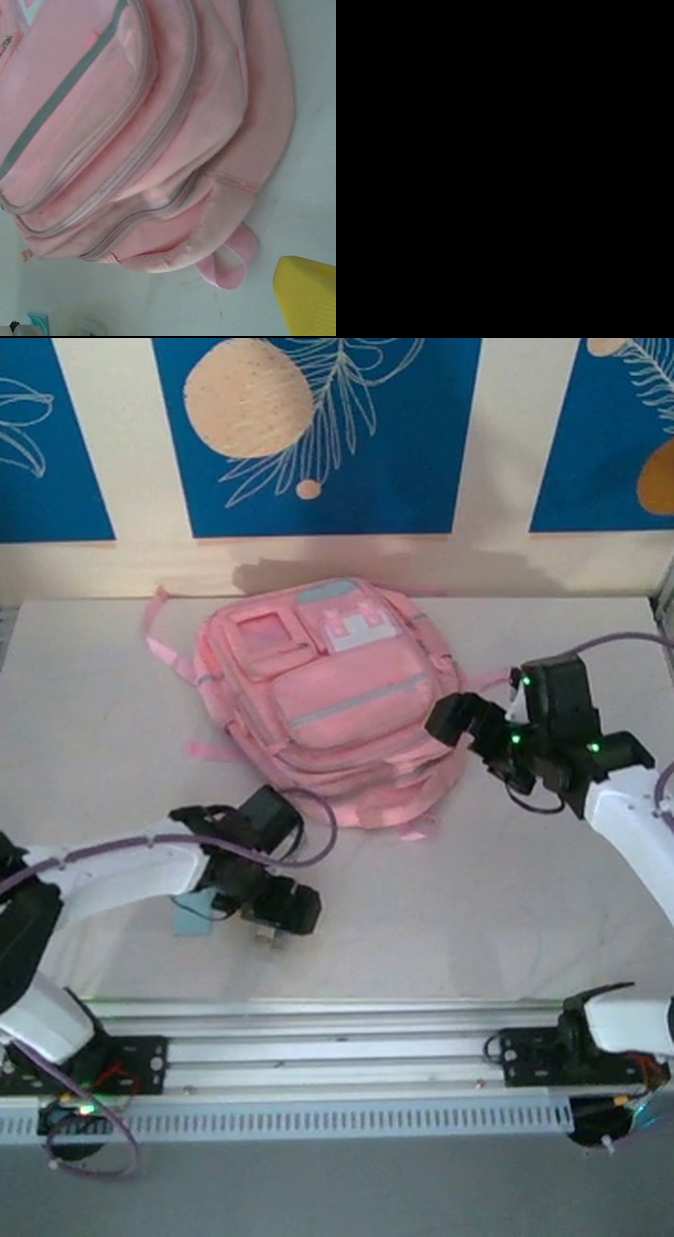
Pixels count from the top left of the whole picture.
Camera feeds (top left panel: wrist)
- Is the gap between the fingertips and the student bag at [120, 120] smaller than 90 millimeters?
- No
